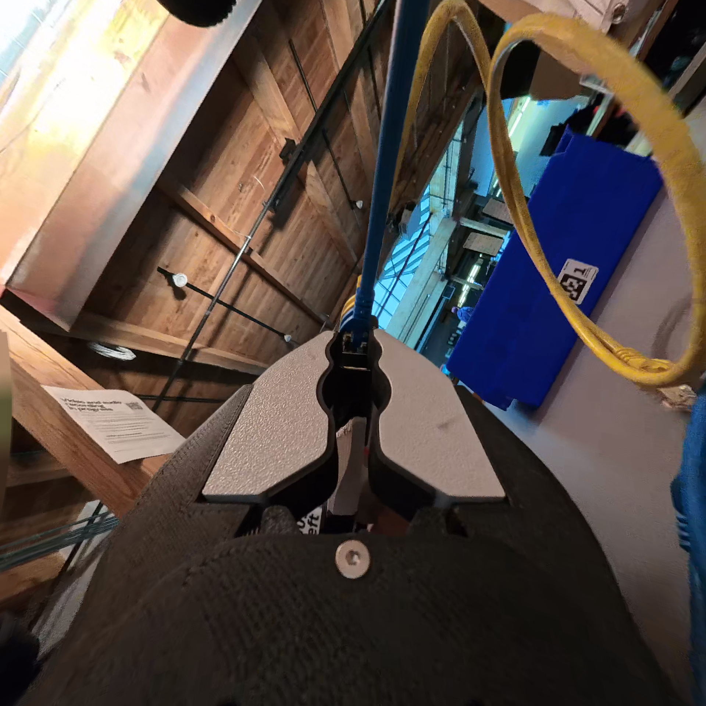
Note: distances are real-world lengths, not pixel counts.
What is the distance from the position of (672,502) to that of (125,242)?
10.213 ft

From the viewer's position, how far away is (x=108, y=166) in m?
1.475

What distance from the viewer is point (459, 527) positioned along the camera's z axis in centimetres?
6.0

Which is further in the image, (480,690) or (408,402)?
(408,402)

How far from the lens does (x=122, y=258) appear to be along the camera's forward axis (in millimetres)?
2393

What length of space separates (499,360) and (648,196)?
0.209 m

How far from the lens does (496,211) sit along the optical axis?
2864mm

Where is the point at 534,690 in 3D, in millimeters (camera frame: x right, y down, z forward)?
(23, 43, 38)

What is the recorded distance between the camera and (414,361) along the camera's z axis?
10.6cm

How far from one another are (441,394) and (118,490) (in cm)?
109.6

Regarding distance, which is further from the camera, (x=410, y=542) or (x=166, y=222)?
(x=166, y=222)

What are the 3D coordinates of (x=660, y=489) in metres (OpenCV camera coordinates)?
(0.130, 0.058, 0.125)

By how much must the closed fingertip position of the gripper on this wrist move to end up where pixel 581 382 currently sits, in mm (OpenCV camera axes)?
(190, 32, 103)

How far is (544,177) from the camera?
0.305m

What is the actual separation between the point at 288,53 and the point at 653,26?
118.63 inches

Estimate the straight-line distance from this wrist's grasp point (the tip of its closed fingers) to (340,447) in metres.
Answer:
0.056

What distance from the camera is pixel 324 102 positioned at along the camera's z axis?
2972mm

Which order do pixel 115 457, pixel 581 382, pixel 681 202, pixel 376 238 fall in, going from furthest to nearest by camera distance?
pixel 115 457 → pixel 581 382 → pixel 376 238 → pixel 681 202

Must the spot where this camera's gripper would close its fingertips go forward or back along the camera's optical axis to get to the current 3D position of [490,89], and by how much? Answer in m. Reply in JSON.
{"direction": "back", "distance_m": 0.022}

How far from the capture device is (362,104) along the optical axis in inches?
149.86

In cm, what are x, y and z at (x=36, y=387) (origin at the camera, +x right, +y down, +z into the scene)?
(-106.1, 11.5, 99.3)

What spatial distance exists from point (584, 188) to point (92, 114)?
219.2cm

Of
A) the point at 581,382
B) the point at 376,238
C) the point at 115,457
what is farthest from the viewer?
the point at 115,457

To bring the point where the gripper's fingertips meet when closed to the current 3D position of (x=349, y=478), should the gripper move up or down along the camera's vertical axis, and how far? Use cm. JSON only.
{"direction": "down", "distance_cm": 7.0}

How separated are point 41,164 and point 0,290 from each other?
2.089 ft

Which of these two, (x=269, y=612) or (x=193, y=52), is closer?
(x=269, y=612)

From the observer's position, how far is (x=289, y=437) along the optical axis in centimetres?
7.7
